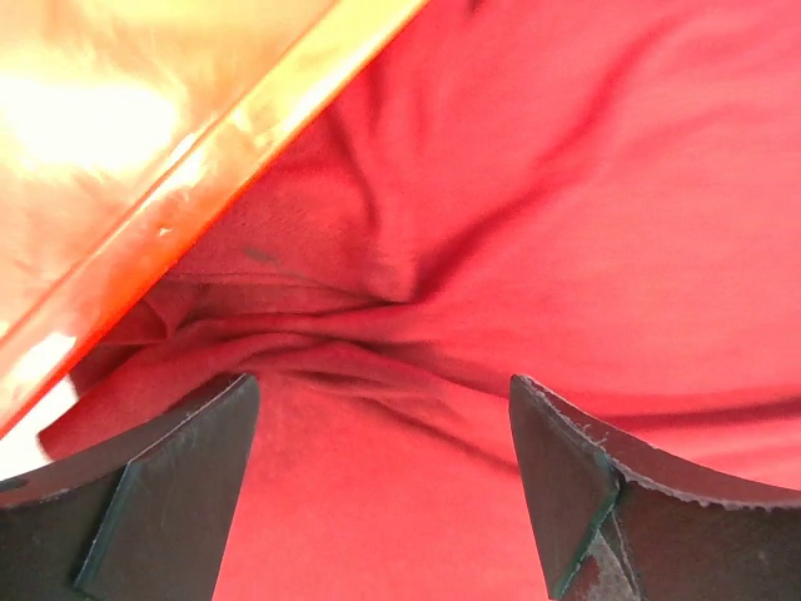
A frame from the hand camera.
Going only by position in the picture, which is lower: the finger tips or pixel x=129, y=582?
pixel x=129, y=582
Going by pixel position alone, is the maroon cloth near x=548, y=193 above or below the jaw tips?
above
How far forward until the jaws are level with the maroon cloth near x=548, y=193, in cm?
9.7cm
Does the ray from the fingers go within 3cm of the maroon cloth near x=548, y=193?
nope
